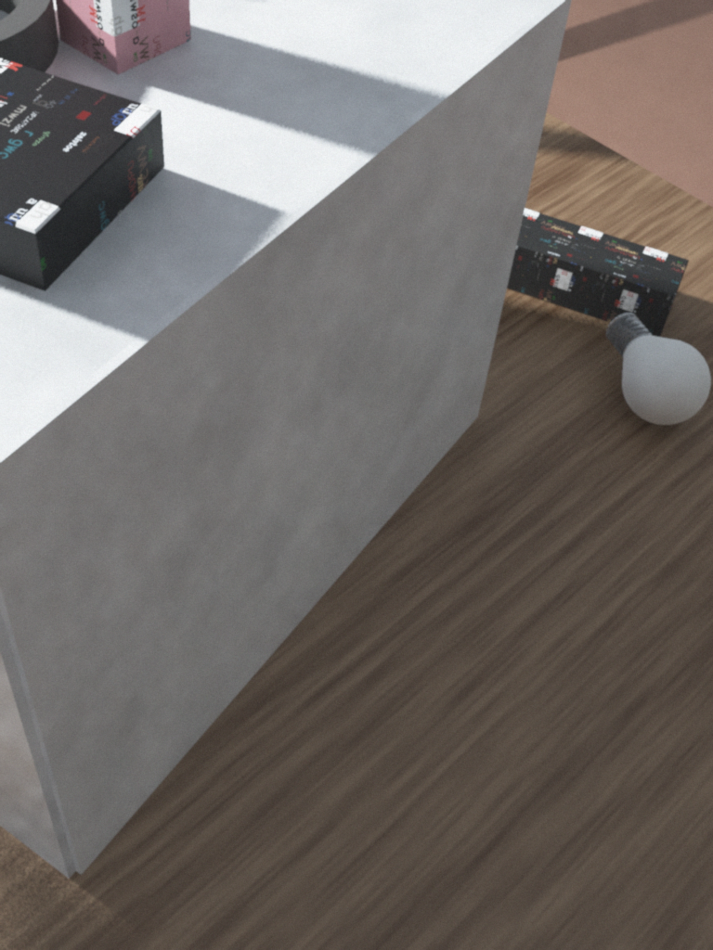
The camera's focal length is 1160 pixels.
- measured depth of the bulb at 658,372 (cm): 77.0
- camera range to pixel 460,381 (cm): 72.8
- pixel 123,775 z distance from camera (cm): 56.1
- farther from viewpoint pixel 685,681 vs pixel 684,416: pixel 684,416
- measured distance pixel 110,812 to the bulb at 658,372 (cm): 44.5
